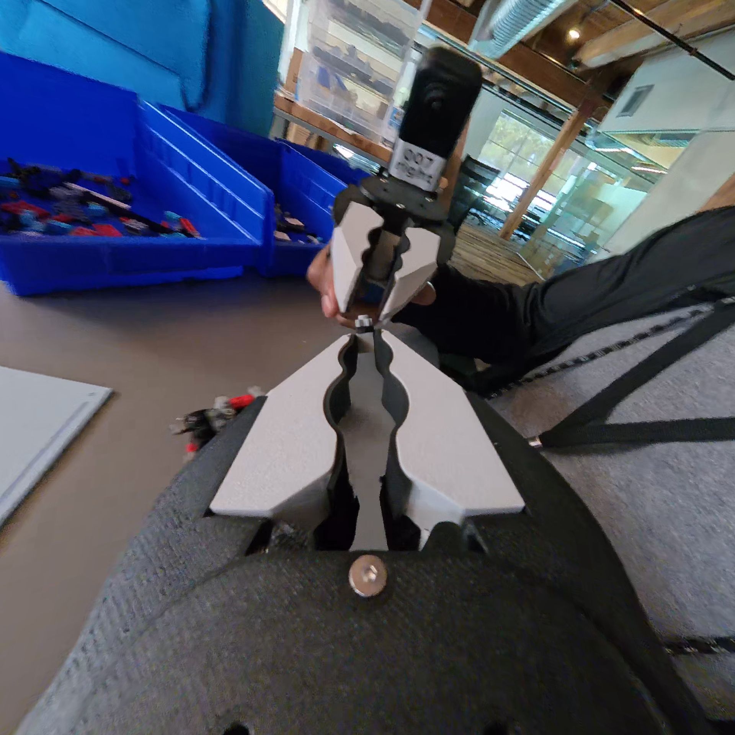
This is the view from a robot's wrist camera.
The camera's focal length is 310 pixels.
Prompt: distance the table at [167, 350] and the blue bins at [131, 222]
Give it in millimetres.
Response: Around 198 mm.

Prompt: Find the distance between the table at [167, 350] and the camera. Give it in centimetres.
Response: Around 24.9 cm.

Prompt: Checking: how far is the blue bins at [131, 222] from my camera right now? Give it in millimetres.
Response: Around 340 mm.

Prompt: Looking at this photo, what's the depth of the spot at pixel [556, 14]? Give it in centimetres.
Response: Around 399.8 cm.

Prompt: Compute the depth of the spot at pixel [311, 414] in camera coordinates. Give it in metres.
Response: Around 0.088 m.

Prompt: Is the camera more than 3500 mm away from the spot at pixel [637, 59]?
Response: Yes.

